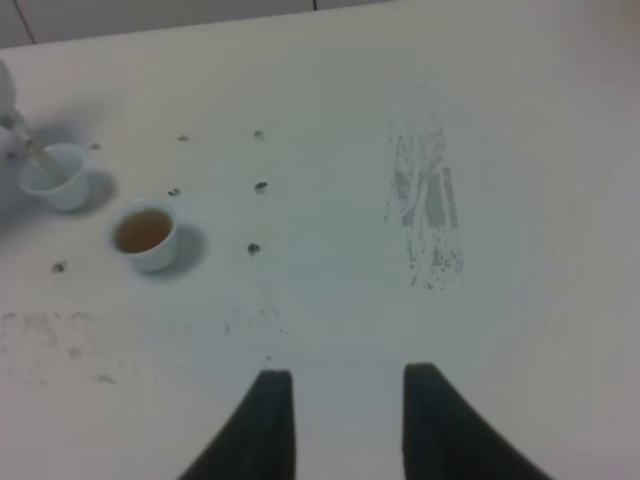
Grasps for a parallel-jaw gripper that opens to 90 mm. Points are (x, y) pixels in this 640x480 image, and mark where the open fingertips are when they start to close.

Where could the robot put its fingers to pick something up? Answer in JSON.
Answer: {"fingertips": [[20, 210], [107, 165]]}

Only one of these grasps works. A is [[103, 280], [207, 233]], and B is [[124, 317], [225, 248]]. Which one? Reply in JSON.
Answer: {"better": "A", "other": "slips"}

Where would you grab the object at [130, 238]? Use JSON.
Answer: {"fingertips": [[99, 278], [202, 218]]}

